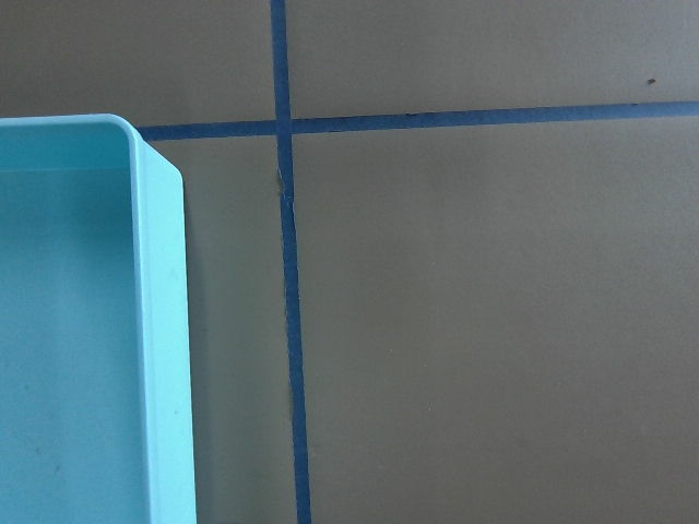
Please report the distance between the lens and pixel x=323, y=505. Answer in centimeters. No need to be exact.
Roughly 36 centimeters.

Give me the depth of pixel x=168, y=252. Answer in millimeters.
That's 306 millimeters.

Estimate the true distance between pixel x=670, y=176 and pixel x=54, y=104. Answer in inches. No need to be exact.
Estimated: 17 inches.

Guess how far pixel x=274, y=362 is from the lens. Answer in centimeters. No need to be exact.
36 centimeters.

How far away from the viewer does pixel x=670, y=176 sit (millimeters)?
Somewhere near 359 millimeters.

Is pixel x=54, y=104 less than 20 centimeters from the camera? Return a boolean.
false

